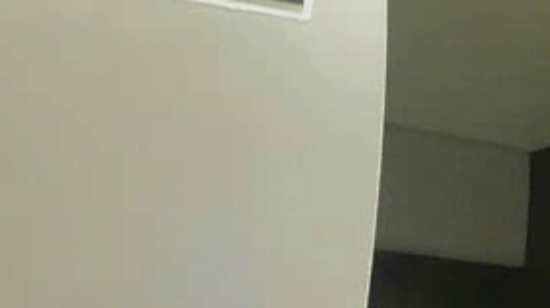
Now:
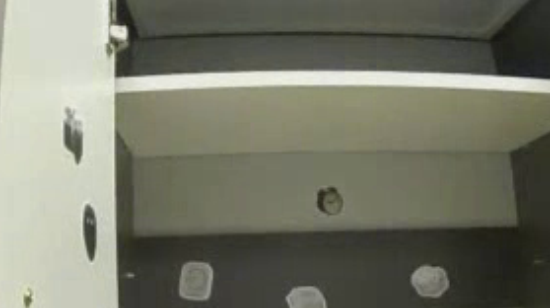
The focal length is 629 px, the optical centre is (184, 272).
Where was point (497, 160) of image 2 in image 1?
[510, 162]
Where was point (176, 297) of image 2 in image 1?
hidden
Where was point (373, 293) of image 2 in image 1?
out of view
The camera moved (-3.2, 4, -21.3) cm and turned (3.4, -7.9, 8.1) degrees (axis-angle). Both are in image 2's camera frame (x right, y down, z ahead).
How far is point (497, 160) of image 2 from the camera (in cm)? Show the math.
In image 1: (510, 162)
Lens distortion: too large to triangulate
Depth by eye ≈ 74.6 cm
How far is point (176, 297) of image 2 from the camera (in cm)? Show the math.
In image 1: hidden, so can't triangulate
Depth by eye ≈ 75.7 cm
